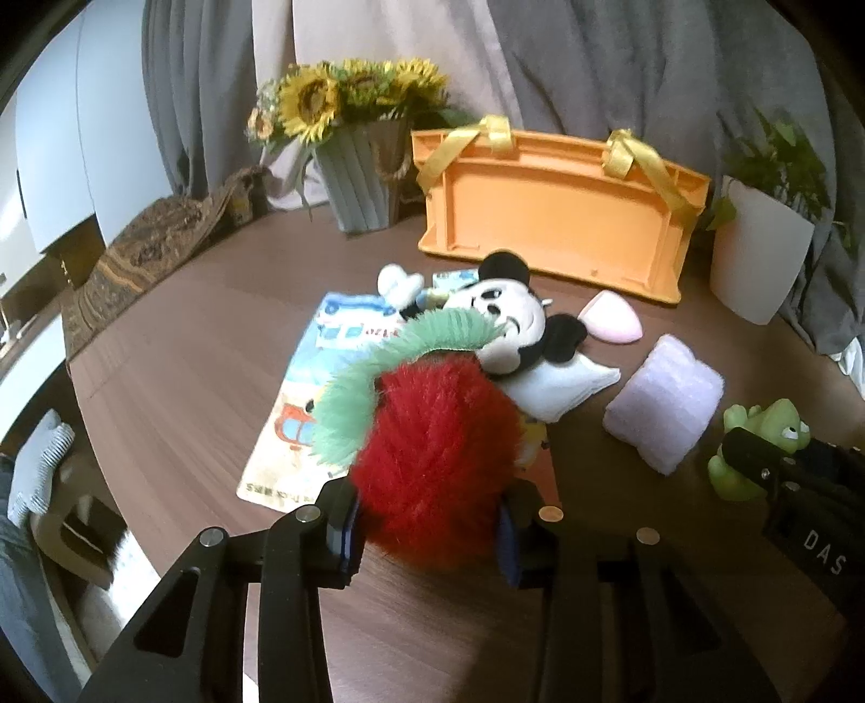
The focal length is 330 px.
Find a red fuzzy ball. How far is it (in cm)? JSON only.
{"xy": [431, 474], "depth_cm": 8.6}
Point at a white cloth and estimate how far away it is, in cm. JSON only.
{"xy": [662, 411], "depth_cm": 14.4}
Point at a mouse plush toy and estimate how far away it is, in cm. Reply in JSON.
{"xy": [503, 293], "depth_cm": 18.2}
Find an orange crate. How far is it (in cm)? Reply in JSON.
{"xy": [545, 201], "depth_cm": 26.7}
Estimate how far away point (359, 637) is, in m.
0.103
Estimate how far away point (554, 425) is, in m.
0.180
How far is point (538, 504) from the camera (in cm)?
8.2
